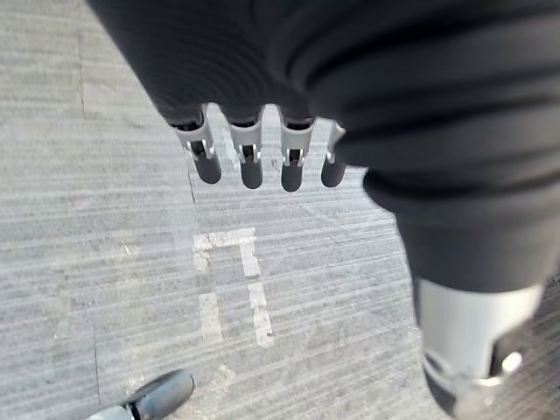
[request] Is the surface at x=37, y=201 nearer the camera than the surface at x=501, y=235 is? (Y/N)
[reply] N
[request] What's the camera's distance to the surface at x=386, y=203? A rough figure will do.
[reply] 0.14 metres, roughly.
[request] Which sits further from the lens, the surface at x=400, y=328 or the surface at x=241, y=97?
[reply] The surface at x=400, y=328 sits farther back.
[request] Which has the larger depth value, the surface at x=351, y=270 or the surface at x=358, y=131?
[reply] The surface at x=351, y=270 is farther.
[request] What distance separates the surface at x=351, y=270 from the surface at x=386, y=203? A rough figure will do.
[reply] Roughly 0.64 metres.
